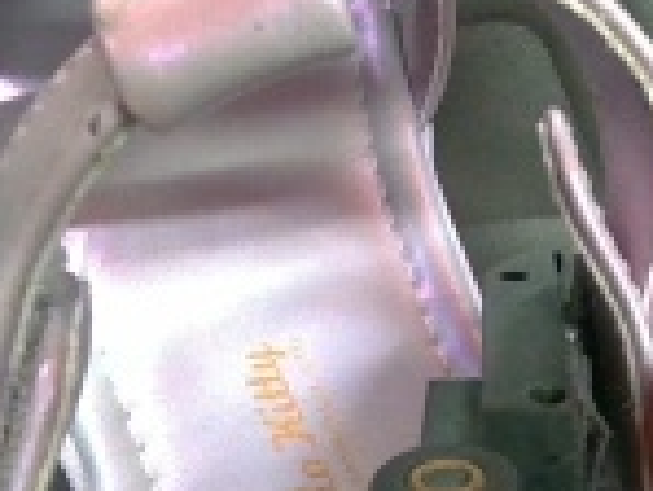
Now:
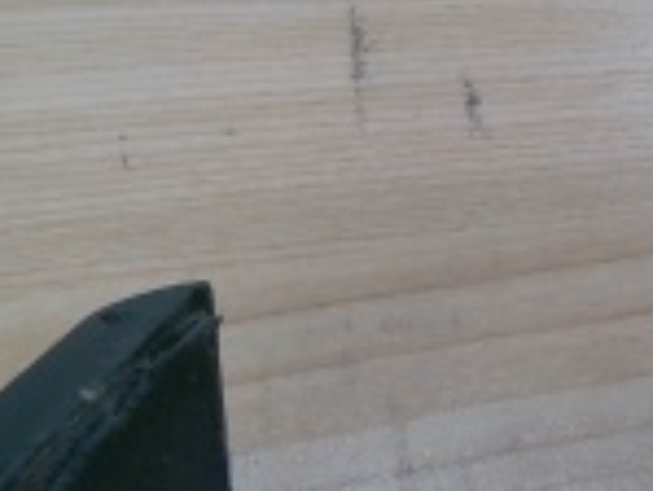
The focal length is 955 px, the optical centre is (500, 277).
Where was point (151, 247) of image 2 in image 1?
out of view
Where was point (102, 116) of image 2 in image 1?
out of view
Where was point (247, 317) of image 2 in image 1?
out of view
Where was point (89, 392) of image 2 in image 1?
on the gripper
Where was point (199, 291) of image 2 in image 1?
on the gripper
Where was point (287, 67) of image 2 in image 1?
out of view
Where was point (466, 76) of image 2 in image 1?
out of view
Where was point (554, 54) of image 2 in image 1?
out of view
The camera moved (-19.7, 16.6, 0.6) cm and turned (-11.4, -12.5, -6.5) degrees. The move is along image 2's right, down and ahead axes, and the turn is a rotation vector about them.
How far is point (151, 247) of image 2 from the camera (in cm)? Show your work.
Same point in image 1: out of view, so can't triangulate
Estimated depth ≈ 15.8 cm
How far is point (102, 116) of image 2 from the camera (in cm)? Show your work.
Same point in image 1: out of view, so can't triangulate
Estimated depth ≈ 17.6 cm
